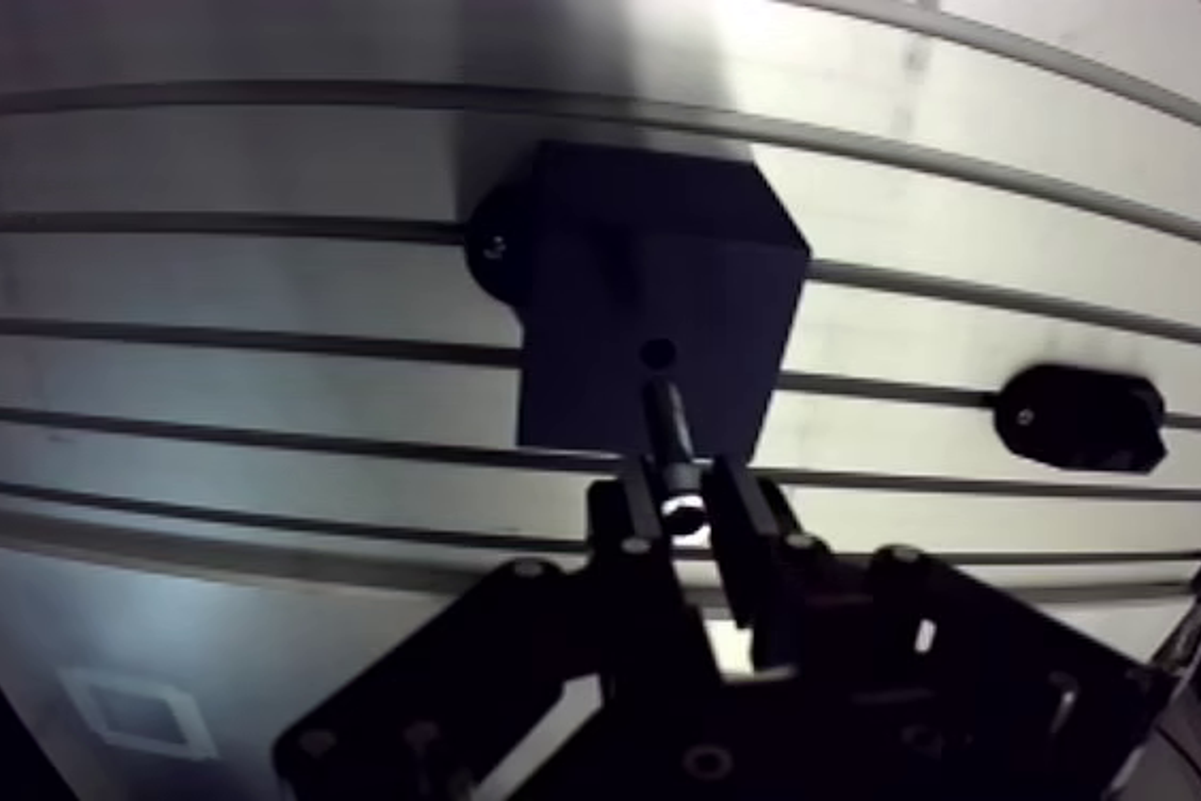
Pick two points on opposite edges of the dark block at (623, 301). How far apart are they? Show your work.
Actual size ≈ 7.4 cm
Endpoints: (529, 293), (794, 316)
Apparent size = √((794 − 529)² + (316 − 293)²) = 266 px
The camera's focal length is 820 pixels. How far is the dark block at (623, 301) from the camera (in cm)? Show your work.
Distance = focal length × actual size / apparent size = 820 × 7.4 / 266 = 22.8 cm
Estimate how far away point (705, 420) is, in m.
0.24
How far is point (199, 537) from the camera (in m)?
0.38
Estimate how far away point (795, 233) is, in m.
0.22
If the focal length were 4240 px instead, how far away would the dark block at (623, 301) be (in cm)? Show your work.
Distance = focal length × actual size / apparent size = 4240 × 7.4 / 266 = 118.0 cm
